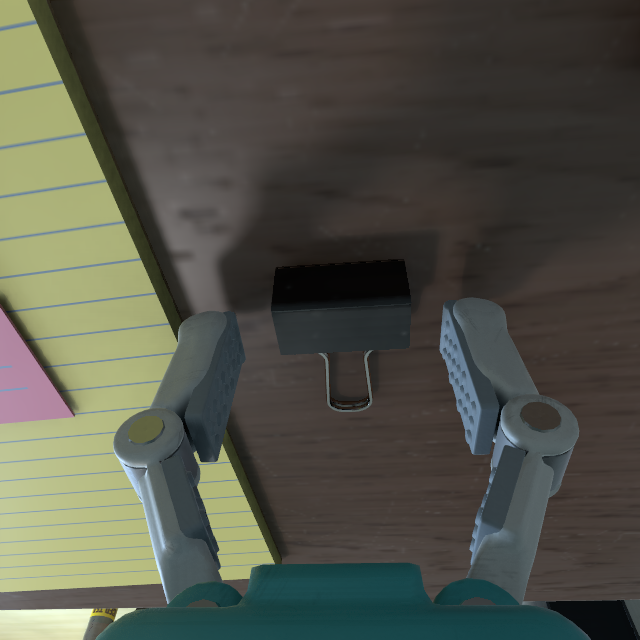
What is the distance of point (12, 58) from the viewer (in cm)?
9.2

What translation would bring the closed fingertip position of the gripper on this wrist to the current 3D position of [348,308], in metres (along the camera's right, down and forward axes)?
(0.002, -0.009, -0.005)

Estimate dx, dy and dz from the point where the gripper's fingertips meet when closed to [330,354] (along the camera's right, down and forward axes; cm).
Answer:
(-0.2, 0.3, 2.5)

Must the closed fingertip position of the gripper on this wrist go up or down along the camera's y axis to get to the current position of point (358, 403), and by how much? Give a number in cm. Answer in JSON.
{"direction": "down", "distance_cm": 1.9}

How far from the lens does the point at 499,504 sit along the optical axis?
7.7 centimetres

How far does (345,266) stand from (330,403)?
4.8cm

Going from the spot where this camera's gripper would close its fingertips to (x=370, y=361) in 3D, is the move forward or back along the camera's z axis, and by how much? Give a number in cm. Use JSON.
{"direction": "forward", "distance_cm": 2.6}

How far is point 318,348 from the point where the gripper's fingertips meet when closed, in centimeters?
0.7

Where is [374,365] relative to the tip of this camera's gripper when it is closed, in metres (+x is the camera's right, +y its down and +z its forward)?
(0.011, 0.007, 0.027)

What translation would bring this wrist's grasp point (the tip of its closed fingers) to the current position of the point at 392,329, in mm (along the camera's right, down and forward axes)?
(12, -4, -1)

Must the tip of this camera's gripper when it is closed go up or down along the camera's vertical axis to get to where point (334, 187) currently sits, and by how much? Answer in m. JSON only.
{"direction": "up", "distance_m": 0.037}

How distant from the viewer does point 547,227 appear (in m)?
0.119

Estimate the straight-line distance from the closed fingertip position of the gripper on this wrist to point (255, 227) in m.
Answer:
0.035

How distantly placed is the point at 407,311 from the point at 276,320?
0.030m

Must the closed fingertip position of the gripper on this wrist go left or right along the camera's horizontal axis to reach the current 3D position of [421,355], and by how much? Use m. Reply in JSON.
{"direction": "right", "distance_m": 0.024}

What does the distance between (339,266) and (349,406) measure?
0.169 feet

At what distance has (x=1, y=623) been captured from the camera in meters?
2.262

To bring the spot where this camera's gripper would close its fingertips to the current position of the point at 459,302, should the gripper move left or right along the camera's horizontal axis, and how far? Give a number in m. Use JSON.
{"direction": "right", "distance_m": 0.028}

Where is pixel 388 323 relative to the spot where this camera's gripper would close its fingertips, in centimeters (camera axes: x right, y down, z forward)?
(1.1, -0.6, -0.2)

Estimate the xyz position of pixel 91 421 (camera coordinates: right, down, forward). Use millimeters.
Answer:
(-70, 31, 153)
